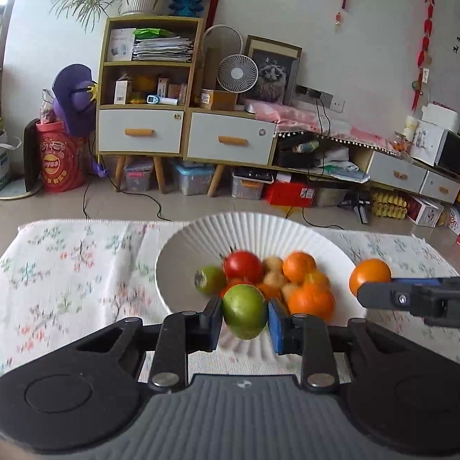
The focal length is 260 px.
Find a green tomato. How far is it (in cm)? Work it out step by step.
Position in the image: (245, 310)
Opposite edges: (242, 283), (247, 340)
Apparent size = √((247 - 242)² + (340 - 283)²) = 57 px
Actual size ≈ 3.0 cm
Distance from the camera = focal length · actual size / apparent size = 260 · 3.0 / 57 = 13.7 cm
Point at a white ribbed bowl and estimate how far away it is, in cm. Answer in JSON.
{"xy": [252, 230], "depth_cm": 33.0}
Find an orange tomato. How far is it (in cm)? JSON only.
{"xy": [369, 274], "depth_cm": 17.7}
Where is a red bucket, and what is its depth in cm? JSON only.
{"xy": [59, 159], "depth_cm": 95.8}
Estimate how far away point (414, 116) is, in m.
1.34
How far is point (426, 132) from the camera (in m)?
1.27
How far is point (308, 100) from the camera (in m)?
1.25
